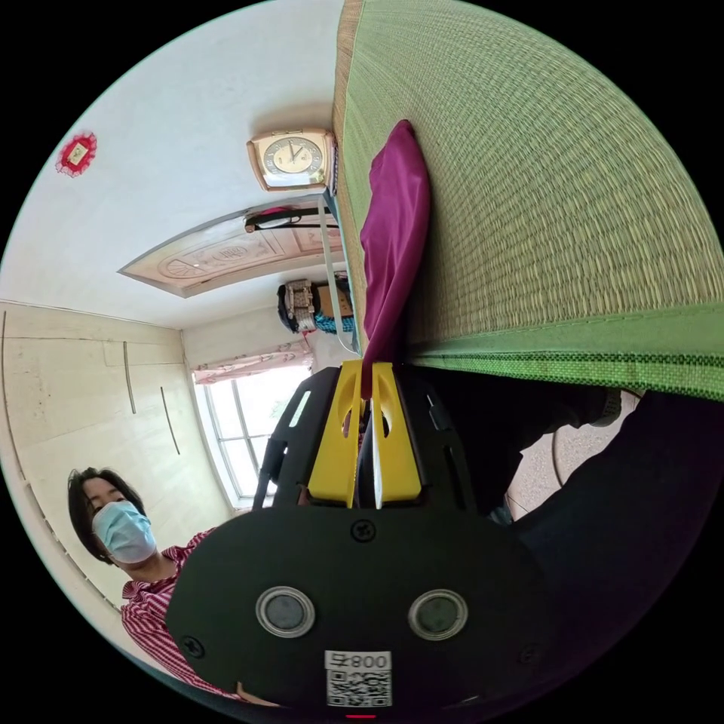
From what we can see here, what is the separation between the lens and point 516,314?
105mm

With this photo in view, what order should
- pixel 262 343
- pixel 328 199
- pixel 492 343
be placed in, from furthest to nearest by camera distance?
pixel 262 343, pixel 328 199, pixel 492 343

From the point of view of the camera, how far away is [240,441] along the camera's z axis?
3378 millimetres

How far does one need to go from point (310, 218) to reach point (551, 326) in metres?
1.512

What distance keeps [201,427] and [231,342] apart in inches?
66.13

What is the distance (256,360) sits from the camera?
3.001m

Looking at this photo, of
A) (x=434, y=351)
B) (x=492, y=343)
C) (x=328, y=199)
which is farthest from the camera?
(x=328, y=199)

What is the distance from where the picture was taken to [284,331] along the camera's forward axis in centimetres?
307.6

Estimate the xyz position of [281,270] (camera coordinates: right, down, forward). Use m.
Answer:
(-0.877, -1.019, 2.011)

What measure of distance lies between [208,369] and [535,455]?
3985 millimetres

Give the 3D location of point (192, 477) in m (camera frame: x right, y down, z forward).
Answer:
(-2.840, 1.817, 2.526)

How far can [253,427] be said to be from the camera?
3376 millimetres

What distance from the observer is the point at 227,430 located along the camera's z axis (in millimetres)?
3331

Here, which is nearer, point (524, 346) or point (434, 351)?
point (524, 346)

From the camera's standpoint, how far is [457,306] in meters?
0.173

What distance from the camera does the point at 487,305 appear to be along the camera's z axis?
5.18 inches

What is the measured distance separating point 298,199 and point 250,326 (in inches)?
96.36

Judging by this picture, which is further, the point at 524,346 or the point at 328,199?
the point at 328,199

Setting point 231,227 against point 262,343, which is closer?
point 231,227

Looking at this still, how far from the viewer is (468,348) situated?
162 millimetres

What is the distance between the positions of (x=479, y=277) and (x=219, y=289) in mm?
2703

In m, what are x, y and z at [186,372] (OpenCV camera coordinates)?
(-3.109, 0.093, 2.934)

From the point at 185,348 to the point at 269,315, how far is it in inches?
66.88
